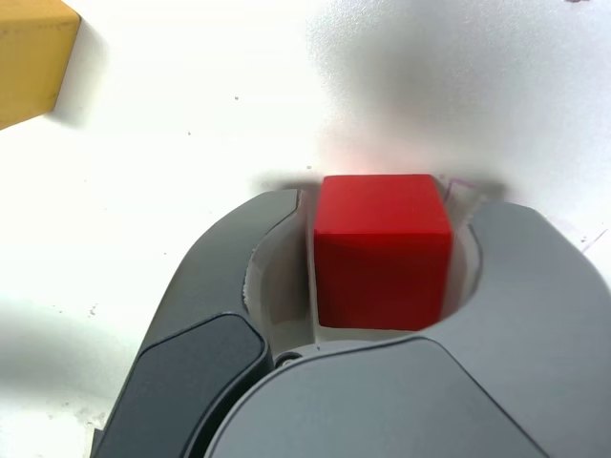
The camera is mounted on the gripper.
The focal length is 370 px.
less depth (pixel (164,324) vs pixel (341,33))	Pixel (164,324).
small solid red cube pixel	(383,251)
est. distance pixel (101,302) to pixel (49,83)	11.6 centimetres.
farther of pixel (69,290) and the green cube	No green cube in view.
